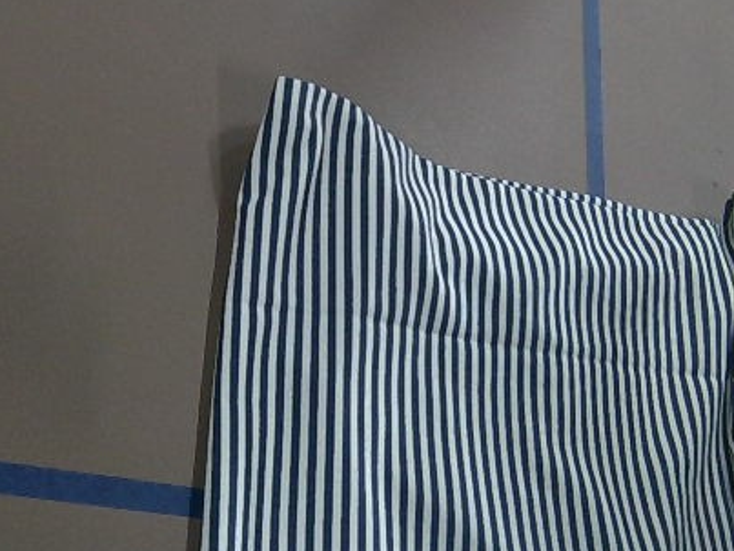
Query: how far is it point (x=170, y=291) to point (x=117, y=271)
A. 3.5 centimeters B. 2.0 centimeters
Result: B.
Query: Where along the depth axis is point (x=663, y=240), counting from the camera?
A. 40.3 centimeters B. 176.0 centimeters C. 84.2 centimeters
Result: A.
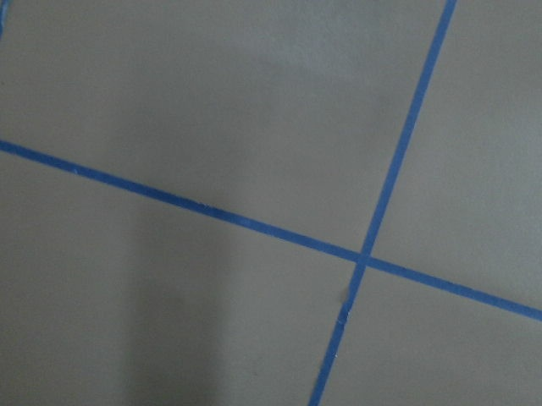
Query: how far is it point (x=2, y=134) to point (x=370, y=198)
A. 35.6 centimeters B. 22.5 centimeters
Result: A.
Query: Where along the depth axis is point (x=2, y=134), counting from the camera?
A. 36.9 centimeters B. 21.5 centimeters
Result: A.
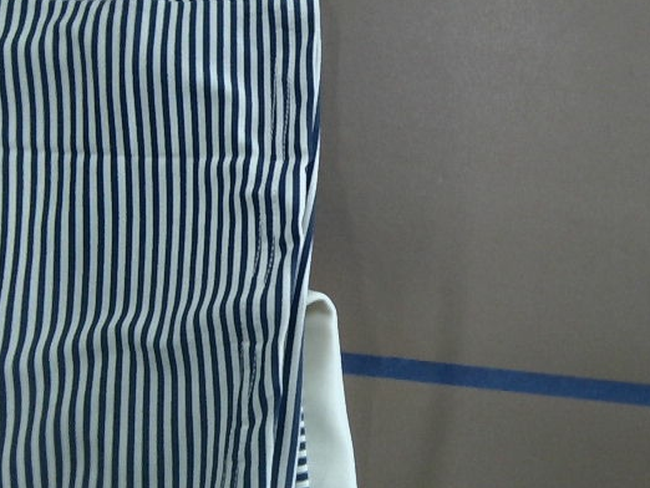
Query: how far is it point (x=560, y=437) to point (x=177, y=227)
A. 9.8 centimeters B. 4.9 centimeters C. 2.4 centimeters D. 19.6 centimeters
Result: D.
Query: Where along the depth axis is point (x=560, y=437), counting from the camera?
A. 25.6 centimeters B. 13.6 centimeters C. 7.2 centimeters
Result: A.
